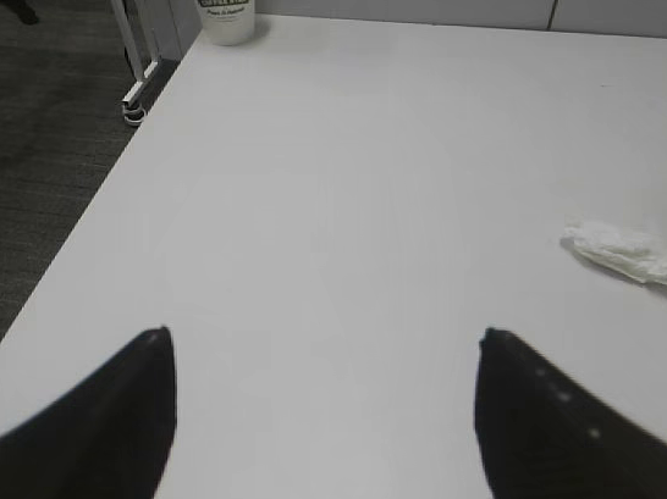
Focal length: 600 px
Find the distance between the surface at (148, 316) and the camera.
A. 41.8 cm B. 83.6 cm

A.

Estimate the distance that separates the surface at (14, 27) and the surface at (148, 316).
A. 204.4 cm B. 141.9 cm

A.

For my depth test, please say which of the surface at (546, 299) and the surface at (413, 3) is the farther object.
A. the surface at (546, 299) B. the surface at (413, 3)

B.

